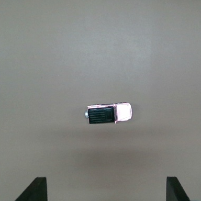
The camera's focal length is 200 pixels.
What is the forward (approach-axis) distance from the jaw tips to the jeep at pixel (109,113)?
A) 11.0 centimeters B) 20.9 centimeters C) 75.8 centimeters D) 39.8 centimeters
D)
